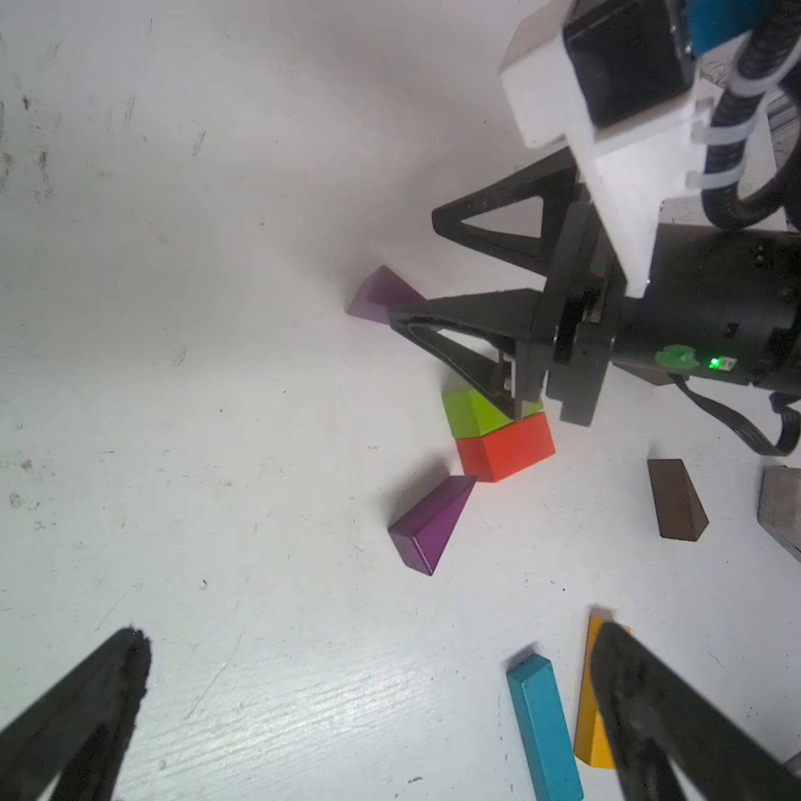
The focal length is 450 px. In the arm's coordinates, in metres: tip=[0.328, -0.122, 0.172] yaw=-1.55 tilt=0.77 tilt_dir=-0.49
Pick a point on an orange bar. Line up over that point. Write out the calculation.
Orange bar: pixel (587, 735)
Spot straight below the gripper: (240, 550)
Offset right in the image ~ 0.246 m
Offset up in the image ~ -0.132 m
Image right, in the arm's axes = (cos(yaw), sin(yaw)) = (cos(-1.55), sin(-1.55)) = (0.021, -1.000)
Image up, in the arm's axes = (-sin(yaw), cos(yaw)) = (1.000, 0.021)
Move = offset right * image right + offset up * image up = 0.246 * (0.021, -1.000) + (-0.132) * (1.000, 0.021) = (-0.127, -0.249) m
Target = tip + move = (0.328, -0.122) + (-0.127, -0.249) = (0.201, -0.371) m
Length of the move = sqrt((-0.127)**2 + (-0.249)**2) = 0.280 m
Lined up to begin with (within 0.02 m)? 0.280 >= 0.02, so no
